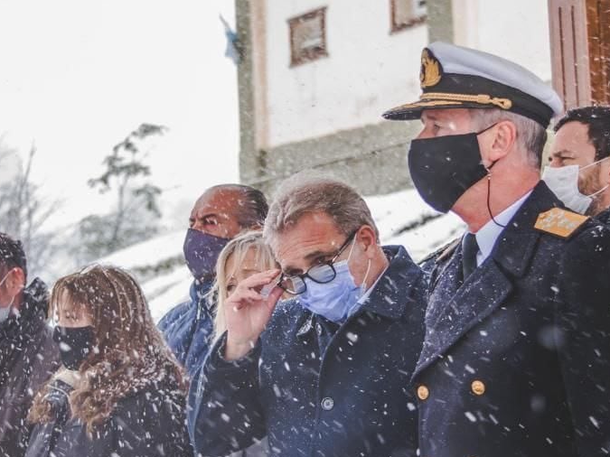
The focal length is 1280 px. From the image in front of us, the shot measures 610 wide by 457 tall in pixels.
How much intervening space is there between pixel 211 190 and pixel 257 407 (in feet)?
5.74

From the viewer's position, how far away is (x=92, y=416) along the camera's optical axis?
170 inches

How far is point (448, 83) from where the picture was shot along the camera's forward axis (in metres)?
3.05

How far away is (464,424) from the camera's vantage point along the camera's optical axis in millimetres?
2746

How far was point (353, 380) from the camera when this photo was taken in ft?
11.0

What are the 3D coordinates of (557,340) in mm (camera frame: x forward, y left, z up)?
(2667, -527, -235)

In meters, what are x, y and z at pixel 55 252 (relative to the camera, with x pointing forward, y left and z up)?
(26.04, 5.06, -0.49)

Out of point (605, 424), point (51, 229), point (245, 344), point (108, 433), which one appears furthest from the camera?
point (51, 229)

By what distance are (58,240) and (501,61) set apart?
23873 millimetres

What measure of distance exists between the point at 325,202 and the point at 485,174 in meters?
0.65

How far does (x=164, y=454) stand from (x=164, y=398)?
207 millimetres

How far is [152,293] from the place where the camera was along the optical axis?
15973 millimetres

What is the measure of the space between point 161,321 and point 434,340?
8.63 feet

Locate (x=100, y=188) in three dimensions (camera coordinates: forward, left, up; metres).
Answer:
(26.12, 4.16, 0.82)

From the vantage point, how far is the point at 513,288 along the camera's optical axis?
277cm

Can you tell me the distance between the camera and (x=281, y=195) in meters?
3.59

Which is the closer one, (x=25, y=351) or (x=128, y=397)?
(x=128, y=397)

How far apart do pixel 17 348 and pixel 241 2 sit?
37.6 feet

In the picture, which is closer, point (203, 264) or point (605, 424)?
point (605, 424)

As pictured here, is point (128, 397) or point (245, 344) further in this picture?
point (128, 397)

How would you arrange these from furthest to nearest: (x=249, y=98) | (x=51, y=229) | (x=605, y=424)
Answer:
(x=51, y=229), (x=249, y=98), (x=605, y=424)

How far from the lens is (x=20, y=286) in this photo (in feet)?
18.4

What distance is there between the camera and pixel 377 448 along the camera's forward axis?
10.7 feet
